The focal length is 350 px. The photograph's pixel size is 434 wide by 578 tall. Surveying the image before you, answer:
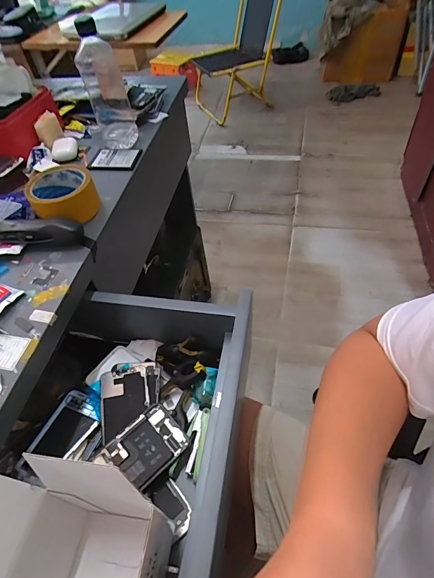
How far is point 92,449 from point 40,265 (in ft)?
0.855

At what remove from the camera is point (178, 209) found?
1.057m

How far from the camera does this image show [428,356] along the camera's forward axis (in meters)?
0.309

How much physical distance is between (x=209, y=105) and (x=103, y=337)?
7.348 ft

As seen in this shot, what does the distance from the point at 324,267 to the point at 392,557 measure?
112.5 centimetres

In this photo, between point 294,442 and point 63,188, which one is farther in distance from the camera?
point 63,188

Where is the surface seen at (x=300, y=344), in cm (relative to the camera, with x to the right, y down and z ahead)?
(28.3, 18.7, 118.8)

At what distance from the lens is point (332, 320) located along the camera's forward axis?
1243 mm

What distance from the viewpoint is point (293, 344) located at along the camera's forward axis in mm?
1188

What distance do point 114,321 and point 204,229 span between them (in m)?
1.088

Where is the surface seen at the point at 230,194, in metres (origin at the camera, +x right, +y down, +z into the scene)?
(0.068, -0.479, 1.781)

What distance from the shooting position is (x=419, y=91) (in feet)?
7.348

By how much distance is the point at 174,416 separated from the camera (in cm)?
47.6

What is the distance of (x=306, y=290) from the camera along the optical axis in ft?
4.373

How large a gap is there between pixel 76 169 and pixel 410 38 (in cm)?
252.4

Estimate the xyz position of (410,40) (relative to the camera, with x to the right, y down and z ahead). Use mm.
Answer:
(1196, -1537, 2174)

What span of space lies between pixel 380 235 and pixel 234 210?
66.6 cm

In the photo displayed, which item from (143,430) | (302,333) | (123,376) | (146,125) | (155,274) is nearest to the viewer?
(143,430)

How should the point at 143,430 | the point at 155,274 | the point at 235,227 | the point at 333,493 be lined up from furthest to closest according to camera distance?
the point at 235,227 > the point at 155,274 > the point at 143,430 > the point at 333,493

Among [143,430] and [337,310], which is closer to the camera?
[143,430]

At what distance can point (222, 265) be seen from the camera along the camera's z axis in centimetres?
140.8

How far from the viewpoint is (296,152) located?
2036 mm

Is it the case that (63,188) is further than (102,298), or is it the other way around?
(63,188)
